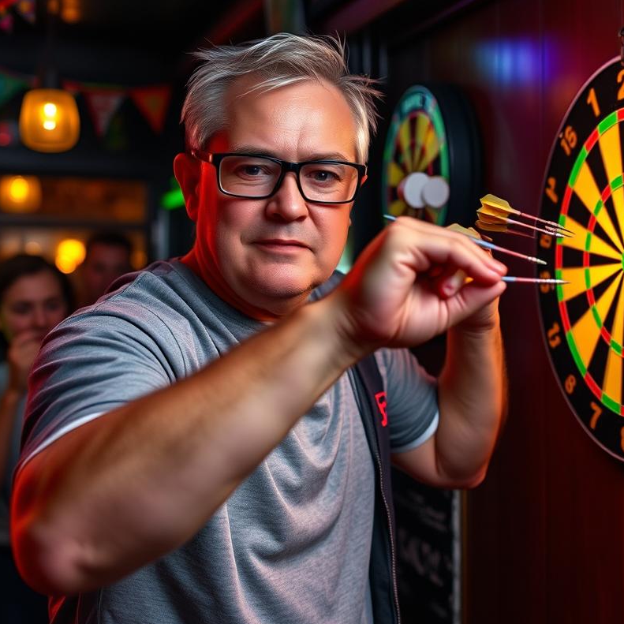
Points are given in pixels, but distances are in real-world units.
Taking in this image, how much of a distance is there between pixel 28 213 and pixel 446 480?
4.36m

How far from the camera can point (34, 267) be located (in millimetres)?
3462

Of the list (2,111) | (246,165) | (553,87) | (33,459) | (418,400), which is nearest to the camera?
(33,459)

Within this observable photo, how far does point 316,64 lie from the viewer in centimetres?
145

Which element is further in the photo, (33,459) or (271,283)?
(271,283)

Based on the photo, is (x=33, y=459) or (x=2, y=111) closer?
(x=33, y=459)

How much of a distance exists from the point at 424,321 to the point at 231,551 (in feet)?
1.71

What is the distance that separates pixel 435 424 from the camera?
175 centimetres

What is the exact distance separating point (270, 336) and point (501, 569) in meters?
1.74

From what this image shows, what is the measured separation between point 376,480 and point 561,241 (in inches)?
30.5

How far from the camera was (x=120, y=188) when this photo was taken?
18.9ft

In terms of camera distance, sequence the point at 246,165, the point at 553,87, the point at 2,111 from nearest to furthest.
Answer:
1. the point at 246,165
2. the point at 553,87
3. the point at 2,111

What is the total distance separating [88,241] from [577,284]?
3.77 m

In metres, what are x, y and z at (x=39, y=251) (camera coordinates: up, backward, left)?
(0.41, -5.51, 1.84)

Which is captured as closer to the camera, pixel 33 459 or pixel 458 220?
pixel 33 459

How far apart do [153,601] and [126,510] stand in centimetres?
49

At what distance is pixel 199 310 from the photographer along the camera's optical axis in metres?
1.44

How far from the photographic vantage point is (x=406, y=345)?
1052mm

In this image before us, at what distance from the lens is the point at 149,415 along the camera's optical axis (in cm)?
94

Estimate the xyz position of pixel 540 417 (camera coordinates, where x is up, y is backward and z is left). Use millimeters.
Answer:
(-290, -2244, -628)

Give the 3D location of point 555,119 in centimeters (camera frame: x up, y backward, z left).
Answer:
(51, -215, -65)

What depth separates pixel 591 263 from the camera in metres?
1.87

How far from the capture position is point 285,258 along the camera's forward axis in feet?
4.54
